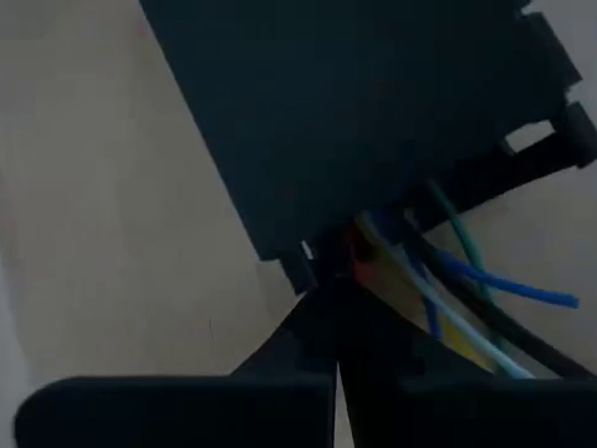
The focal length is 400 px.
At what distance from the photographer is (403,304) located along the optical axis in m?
0.11

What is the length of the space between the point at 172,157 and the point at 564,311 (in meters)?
0.11

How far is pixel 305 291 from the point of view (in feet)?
0.32

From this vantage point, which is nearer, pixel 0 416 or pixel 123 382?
pixel 123 382

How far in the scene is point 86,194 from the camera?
0.13m

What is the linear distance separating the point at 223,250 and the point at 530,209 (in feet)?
0.27

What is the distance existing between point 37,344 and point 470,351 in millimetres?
128

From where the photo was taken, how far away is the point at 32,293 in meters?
0.13

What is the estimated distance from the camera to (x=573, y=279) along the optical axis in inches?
3.81

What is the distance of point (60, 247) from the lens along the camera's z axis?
4.98 inches

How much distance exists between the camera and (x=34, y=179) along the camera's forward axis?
13.1cm

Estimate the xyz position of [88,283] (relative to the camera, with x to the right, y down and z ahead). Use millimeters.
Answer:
(-65, 18, 123)

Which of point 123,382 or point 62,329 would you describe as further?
point 62,329

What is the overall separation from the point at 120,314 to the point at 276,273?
0.05 metres

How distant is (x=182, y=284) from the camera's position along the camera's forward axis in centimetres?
11.7

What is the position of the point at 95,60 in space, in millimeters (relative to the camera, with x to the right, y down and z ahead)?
(-66, -53, 130)

